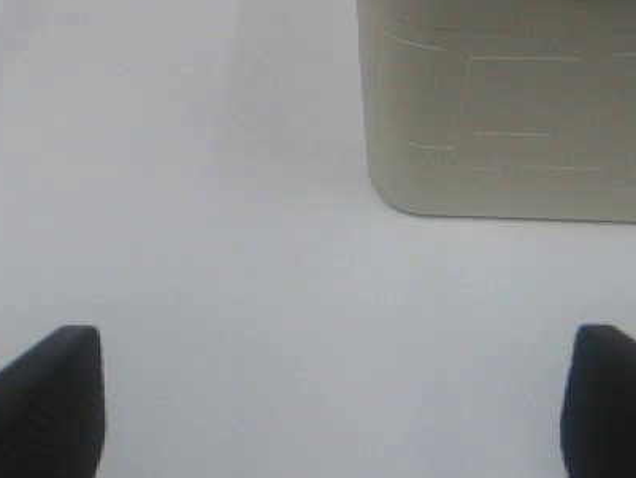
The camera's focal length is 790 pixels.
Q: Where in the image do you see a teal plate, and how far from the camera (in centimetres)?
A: not in view
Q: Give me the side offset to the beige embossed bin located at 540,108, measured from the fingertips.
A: right: 9.7 cm
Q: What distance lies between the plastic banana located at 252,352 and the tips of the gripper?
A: plastic banana not found
